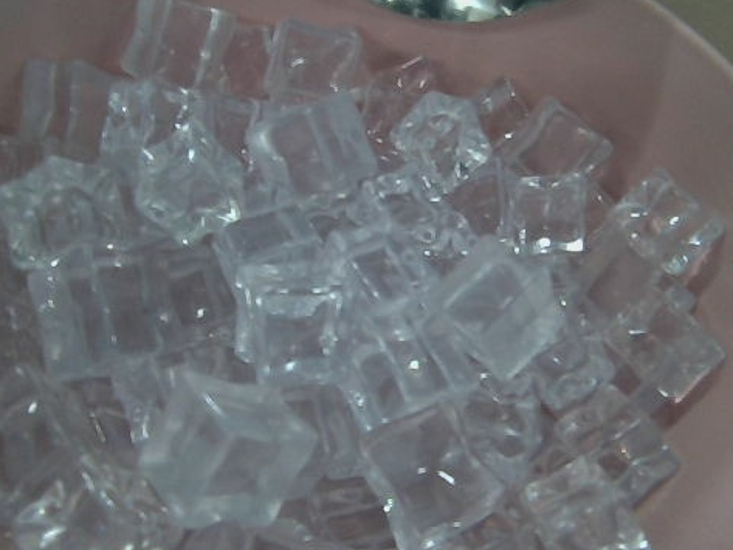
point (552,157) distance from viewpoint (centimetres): 20.1
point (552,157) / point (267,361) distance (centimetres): 10.1
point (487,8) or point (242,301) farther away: point (487,8)
